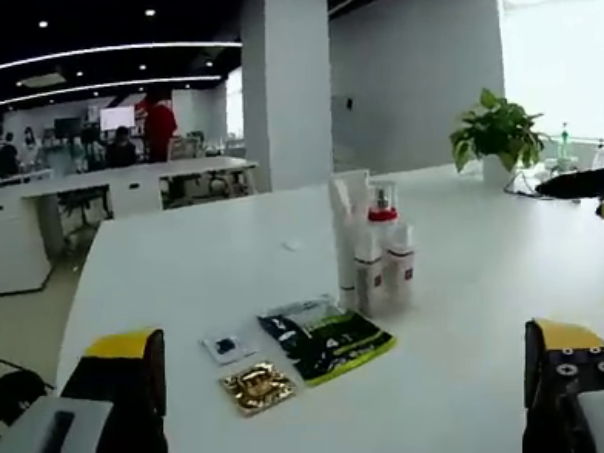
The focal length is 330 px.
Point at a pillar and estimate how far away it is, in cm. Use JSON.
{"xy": [284, 77], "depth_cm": 284.5}
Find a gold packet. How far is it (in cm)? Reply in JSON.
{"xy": [259, 385], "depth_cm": 27.2}
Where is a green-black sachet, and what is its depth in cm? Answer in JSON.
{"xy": [325, 339], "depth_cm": 34.7}
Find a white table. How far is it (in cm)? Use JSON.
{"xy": [479, 409], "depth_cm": 22.1}
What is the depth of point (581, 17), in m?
1.746
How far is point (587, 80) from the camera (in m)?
1.825
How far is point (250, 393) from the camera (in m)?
0.260
